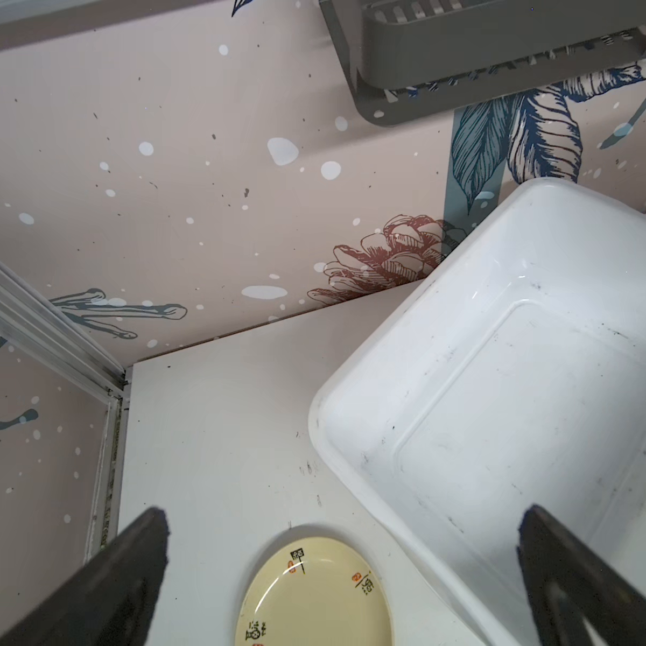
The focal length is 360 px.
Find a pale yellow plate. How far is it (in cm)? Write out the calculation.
Pixel: (316, 602)
Endpoints: (247, 591), (382, 591)
Size in pixels = 382 − 247 = 135 px
True size ≈ 13.6 cm
Distance = focal length × true size ÷ size in pixels = 360 × 13.6 ÷ 135 = 36.3 cm
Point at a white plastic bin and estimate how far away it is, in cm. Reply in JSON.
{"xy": [614, 373], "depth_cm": 45.2}
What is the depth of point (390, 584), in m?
0.365
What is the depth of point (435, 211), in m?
0.513
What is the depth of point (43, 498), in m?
0.425
